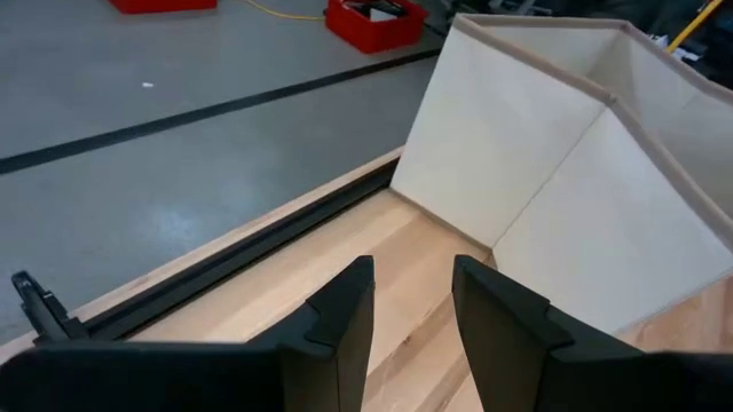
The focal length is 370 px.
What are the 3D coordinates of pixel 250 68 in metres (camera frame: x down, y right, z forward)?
(-0.681, -0.574, 1.774)

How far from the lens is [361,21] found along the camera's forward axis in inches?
79.62

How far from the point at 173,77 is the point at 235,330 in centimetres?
163.2

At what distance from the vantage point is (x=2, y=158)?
113.7 cm

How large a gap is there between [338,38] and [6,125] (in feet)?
5.241

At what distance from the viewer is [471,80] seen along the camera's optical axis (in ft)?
1.031

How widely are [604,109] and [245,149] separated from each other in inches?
52.39

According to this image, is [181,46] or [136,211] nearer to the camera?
[136,211]

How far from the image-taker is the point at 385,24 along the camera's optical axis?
2048 mm

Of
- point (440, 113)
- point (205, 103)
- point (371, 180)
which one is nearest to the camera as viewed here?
point (440, 113)

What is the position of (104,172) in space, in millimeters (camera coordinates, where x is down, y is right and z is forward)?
(-122, -864, 1198)

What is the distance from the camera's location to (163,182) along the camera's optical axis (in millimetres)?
1229

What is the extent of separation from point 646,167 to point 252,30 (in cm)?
218.9

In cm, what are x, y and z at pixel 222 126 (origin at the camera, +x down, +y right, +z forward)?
(-33.1, -58.4, 146.9)

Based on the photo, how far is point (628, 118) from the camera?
0.248 metres

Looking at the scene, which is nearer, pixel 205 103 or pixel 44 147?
pixel 44 147

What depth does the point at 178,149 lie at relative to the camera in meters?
1.337

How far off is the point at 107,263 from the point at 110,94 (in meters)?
0.781

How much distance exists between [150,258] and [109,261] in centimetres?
10.1

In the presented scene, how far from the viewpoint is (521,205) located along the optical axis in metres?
0.354

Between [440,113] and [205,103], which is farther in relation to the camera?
[205,103]

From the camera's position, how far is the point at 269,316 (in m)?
0.313

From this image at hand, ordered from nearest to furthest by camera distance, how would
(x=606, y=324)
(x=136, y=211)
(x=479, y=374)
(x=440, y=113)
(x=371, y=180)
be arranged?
1. (x=479, y=374)
2. (x=606, y=324)
3. (x=440, y=113)
4. (x=371, y=180)
5. (x=136, y=211)
